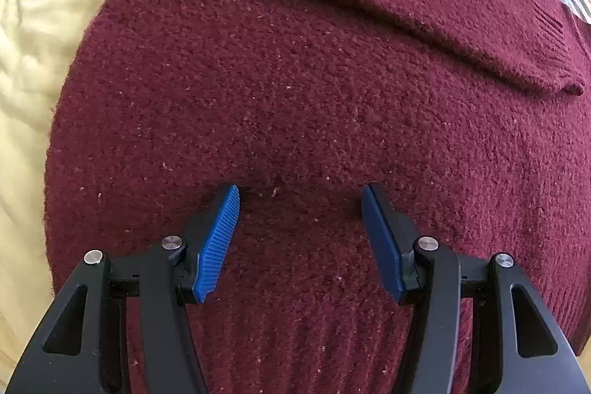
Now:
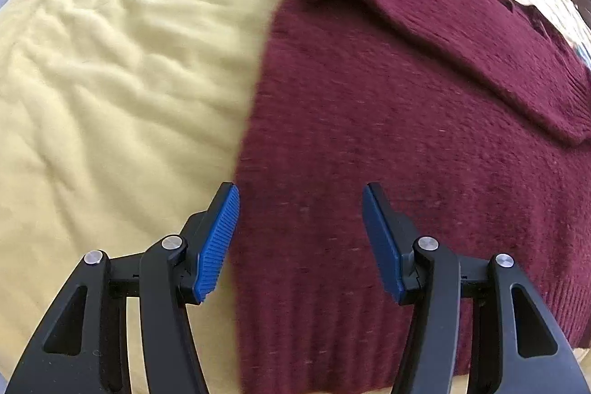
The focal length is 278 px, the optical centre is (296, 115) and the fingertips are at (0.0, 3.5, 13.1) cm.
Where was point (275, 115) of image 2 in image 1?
[73, 95]
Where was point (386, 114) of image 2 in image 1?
[200, 74]
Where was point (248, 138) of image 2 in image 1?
[53, 122]
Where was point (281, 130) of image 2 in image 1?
[75, 110]
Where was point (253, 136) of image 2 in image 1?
[55, 119]
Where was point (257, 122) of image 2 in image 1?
[60, 105]
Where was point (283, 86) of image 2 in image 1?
[86, 63]
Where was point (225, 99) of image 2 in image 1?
[55, 86]
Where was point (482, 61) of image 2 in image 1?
out of view
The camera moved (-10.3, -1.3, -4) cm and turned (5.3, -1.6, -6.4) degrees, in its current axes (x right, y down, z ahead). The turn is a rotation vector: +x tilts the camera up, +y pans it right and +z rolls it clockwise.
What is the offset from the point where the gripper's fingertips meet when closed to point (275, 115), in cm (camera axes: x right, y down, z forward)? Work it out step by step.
Match in image 1: (73, 95)
Lens distortion: too large to triangulate
Depth by eye: about 16.2 cm
Right of the camera = (x - centre x) * depth / focal length = (275 - 296) * 16.2 / 278 = -1.2 cm
Down from the camera = (y - centre y) * depth / focal length = (115 - 115) * 16.2 / 278 = 0.0 cm
From the fingertips = (right, down, depth) - fingertips = (-1.2, 0.0, 16.2) - (0.0, 3.5, 13.1) = (-1.2, -3.5, 3.1) cm
Between the fingers? no
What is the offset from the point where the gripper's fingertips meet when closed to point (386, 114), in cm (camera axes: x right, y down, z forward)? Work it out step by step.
Match in image 1: (200, 74)
Lens distortion: small
Without the rotation = (200, 74) rotated by (-5.3, 1.6, 6.4) degrees = (213, 90)
Shift in x = 213 - 386 = -173 px
Pixels from centre = 213 - 296 = -83 px
Depth = (focal length * move right - pixels from centre * move ahead) / shift = (278 * (-10.3) - (-83) * (-4)) / (-173) = (-2863.4 - 332) / (-173) = -3195.4 / (-173) = 18.5 cm
Right of the camera: about 6.2 cm
Down from the camera: about -0.1 cm
From the fingertips = (right, down, depth) - fingertips = (6.2, -0.1, 18.5) - (0.0, 3.5, 13.1) = (6.2, -3.6, 5.4) cm
Between the fingers? no
